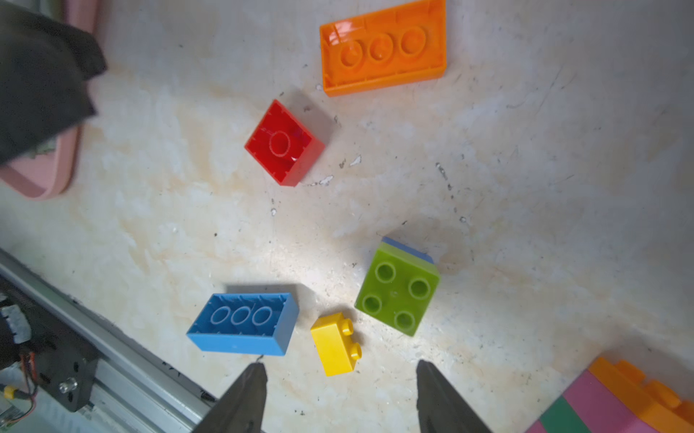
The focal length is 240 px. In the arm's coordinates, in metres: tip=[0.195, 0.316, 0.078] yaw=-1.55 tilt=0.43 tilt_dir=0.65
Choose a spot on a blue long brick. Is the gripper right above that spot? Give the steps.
Blue long brick: at (243, 322)
Spot straight below the gripper: (370, 300)
Error right in the picture ≈ -0.077 m
Error up in the picture ≈ -0.012 m
Picture right, in the arm's axes = (cos(yaw), sin(yaw)) = (cos(-1.55), sin(-1.55)) = (0.021, -1.000)
Picture up, in the arm's axes = (-sin(yaw), cos(yaw)) = (1.000, 0.021)
Move = error right · picture right + error up · picture up = -0.077 · (0.021, -1.000) + (-0.012) · (1.000, 0.021) = (-0.014, 0.077) m
New position = tip + move = (0.195, 0.316) + (-0.014, 0.077) = (0.181, 0.393) m
Length of the move = √((-0.014)² + 0.077²) = 0.078 m
Lined up (within 0.02 m)? 0.078 ≥ 0.02, so no
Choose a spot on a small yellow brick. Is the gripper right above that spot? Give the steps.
Small yellow brick: at (337, 344)
Spot straight below the gripper: (370, 300)
Error right in the picture ≈ -0.018 m
Error up in the picture ≈ -0.023 m
Picture right, in the arm's axes = (cos(yaw), sin(yaw)) = (cos(-1.55), sin(-1.55)) = (0.021, -1.000)
Picture up, in the arm's axes = (-sin(yaw), cos(yaw)) = (1.000, 0.021)
Move = error right · picture right + error up · picture up = -0.018 · (0.021, -1.000) + (-0.023) · (1.000, 0.021) = (-0.023, 0.018) m
New position = tip + move = (0.195, 0.316) + (-0.023, 0.018) = (0.172, 0.334) m
Length of the move = √((-0.023)² + 0.018²) = 0.029 m
Lined up (within 0.02 m)? 0.029 ≥ 0.02, so no
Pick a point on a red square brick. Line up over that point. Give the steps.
Red square brick: at (285, 142)
Spot straight below the gripper: (370, 300)
Error right in the picture ≈ -0.048 m
Error up in the picture ≈ 0.091 m
Picture right, in the arm's axes = (cos(yaw), sin(yaw)) = (cos(-1.55), sin(-1.55)) = (0.021, -1.000)
Picture up, in the arm's axes = (-sin(yaw), cos(yaw)) = (1.000, 0.021)
Move = error right · picture right + error up · picture up = -0.048 · (0.021, -1.000) + 0.091 · (1.000, 0.021) = (0.090, 0.050) m
New position = tip + move = (0.195, 0.316) + (0.090, 0.050) = (0.285, 0.366) m
Length of the move = √(0.090² + 0.050²) = 0.103 m
Lined up before moving (within 0.02 m)? 0.103 ≥ 0.02, so no
